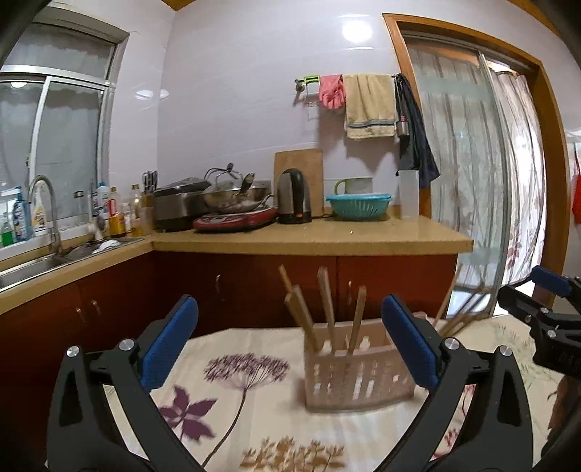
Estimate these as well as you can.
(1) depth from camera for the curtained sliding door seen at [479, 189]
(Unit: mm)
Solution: 1040 mm
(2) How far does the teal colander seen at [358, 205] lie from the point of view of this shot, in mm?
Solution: 859 mm
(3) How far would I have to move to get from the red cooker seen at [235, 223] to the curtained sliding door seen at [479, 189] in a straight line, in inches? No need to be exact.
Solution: 58 in
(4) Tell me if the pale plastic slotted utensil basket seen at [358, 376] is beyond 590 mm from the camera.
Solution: Nope
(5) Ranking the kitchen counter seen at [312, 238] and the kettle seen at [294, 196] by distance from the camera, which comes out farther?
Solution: The kettle
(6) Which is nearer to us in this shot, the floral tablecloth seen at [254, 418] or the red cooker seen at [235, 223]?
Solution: The floral tablecloth
